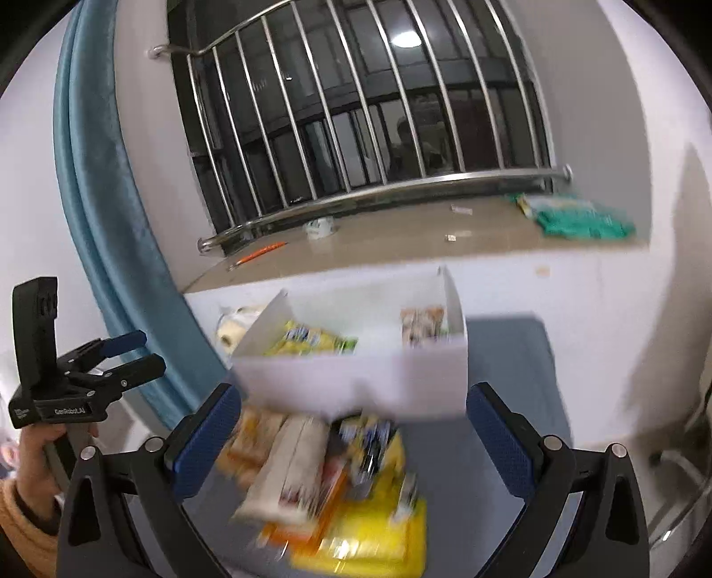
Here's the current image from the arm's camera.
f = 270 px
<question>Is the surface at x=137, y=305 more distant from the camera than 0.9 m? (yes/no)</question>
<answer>no</answer>
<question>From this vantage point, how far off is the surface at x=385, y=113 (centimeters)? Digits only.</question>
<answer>73.2</answer>
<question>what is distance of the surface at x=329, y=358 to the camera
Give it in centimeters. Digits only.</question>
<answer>27.8</answer>
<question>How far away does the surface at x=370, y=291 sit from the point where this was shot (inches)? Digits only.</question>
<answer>18.0</answer>
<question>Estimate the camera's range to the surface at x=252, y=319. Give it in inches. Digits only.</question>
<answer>19.4</answer>
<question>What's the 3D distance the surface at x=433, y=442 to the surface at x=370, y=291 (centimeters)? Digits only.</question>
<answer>26.3</answer>
